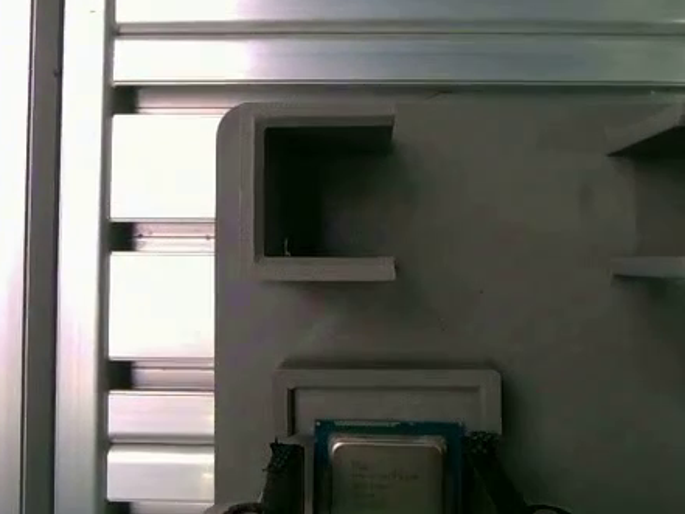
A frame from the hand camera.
Q: Compute the norm of the vector from pixel column 420, row 106 to pixel column 457, row 423. Give it in centimeters. Return JSON.
A: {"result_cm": 8.6}
Q: Compute the norm of the vector from pixel column 311, row 317 to pixel column 381, row 359. Give it in centimeters. Return JSON.
A: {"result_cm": 2.2}
Q: Compute the norm of the vector from pixel column 361, row 128 to pixel column 114, row 510. Give it in centimeters. Return JSON.
A: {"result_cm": 13.2}
Q: Tell me the distance from the viewpoint to pixel column 381, row 359. Give it in centimeters. Return JSON.
A: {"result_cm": 17.0}
Q: depth of pixel column 311, row 317
Give it in centimeters. Return JSON.
A: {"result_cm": 17.1}
